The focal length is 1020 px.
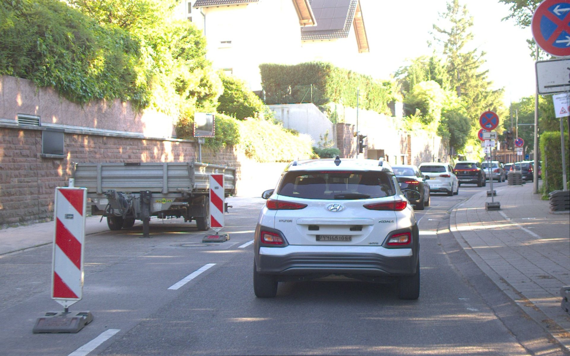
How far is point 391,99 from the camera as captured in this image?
7504 cm

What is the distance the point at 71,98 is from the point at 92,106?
1.81 metres

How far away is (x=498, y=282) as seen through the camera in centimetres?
1262

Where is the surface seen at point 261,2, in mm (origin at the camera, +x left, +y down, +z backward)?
(1376, -10599, -63214)

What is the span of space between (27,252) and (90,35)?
543 inches

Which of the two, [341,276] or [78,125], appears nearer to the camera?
[341,276]

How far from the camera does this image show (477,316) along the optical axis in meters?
10.1

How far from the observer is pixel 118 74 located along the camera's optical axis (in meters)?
31.8

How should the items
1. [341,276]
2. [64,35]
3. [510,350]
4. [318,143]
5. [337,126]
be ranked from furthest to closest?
[337,126]
[318,143]
[64,35]
[341,276]
[510,350]

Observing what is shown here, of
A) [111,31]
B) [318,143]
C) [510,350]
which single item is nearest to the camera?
[510,350]

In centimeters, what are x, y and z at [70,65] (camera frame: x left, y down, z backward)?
(587, -298, -2806)

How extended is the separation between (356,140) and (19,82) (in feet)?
125

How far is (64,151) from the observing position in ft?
88.2

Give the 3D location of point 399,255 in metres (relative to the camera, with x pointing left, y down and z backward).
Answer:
(-1.16, 0.81, -10.21)

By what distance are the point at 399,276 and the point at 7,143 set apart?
48.0 feet

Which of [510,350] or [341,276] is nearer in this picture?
[510,350]

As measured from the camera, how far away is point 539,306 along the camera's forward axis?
10.2 metres

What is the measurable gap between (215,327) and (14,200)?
14.6 metres

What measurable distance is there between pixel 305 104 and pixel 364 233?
170ft

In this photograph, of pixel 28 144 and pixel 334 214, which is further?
pixel 28 144

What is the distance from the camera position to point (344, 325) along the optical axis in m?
9.59

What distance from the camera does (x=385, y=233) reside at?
10.3 m

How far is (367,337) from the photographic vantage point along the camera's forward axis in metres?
8.95
